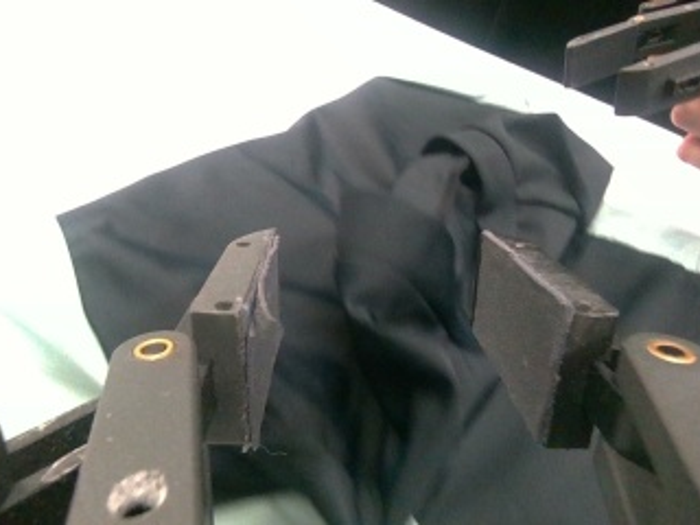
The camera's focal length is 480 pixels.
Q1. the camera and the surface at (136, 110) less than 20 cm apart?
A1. no

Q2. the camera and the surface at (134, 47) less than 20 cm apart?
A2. no

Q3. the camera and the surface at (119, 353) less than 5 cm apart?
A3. no

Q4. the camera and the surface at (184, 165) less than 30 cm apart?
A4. yes

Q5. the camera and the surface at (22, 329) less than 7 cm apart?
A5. no

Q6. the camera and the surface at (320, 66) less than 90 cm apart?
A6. yes

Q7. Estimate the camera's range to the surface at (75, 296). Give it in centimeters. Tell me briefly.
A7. About 18.2 cm from the camera.

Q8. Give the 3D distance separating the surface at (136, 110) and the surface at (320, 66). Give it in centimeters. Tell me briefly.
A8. Best guess: 17.4 cm.

